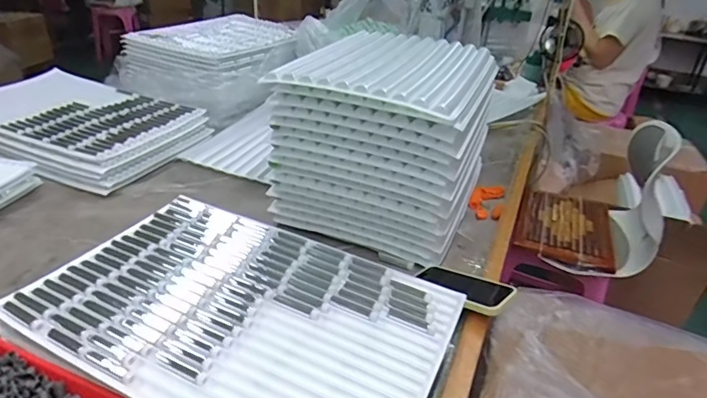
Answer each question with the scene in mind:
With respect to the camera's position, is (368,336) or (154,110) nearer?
(368,336)

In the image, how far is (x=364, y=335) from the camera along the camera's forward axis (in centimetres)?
56.8

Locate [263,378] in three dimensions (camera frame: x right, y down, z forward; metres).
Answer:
(-0.097, 0.194, 0.506)

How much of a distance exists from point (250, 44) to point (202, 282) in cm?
87.0

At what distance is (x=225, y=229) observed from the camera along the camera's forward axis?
72.5 centimetres

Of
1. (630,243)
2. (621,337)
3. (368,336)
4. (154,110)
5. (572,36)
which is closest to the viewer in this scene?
(368,336)

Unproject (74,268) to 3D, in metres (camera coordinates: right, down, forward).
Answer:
(-0.372, 0.092, 0.626)

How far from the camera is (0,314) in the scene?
21.25 inches

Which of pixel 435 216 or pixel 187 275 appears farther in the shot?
pixel 435 216

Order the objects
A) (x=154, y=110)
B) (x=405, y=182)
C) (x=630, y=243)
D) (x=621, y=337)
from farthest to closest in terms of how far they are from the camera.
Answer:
(x=630, y=243) > (x=154, y=110) > (x=621, y=337) > (x=405, y=182)

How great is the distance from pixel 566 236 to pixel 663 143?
1.099 feet

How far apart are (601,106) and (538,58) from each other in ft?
2.892

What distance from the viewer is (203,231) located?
71.6cm

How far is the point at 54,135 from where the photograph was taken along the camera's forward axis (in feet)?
3.158

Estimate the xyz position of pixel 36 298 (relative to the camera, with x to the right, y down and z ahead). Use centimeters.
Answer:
(-38.3, 12.0, 56.7)

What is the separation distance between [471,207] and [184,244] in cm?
58.0

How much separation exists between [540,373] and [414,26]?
78.2 centimetres

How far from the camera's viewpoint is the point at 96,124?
3.382 feet

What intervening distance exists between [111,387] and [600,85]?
2.457 m

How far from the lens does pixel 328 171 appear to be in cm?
76.5

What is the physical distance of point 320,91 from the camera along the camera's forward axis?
0.704 meters

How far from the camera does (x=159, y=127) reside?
1.056m

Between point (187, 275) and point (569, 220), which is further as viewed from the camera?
point (569, 220)
